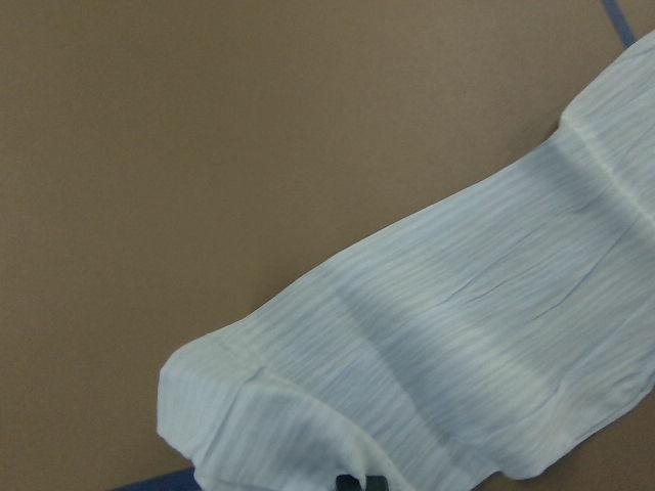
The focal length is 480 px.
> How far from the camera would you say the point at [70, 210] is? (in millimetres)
238 millimetres
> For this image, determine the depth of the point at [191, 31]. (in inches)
10.9 inches
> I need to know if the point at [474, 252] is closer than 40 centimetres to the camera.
Yes
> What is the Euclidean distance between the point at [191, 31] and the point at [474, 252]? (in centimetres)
20.3 centimetres
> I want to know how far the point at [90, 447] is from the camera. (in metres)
0.205 metres
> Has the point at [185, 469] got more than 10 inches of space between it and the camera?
No
